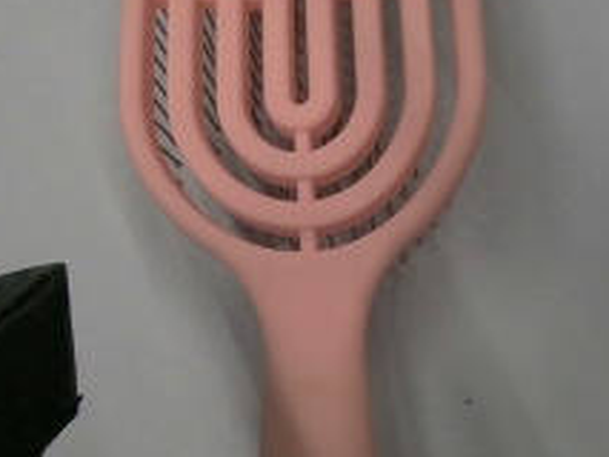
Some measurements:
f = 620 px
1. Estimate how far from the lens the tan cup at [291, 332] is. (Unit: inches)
Not found
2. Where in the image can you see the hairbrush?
[307, 181]
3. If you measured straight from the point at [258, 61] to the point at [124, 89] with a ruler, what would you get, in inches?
Roughly 1.2 inches
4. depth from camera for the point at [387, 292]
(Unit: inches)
Roughly 5.8 inches
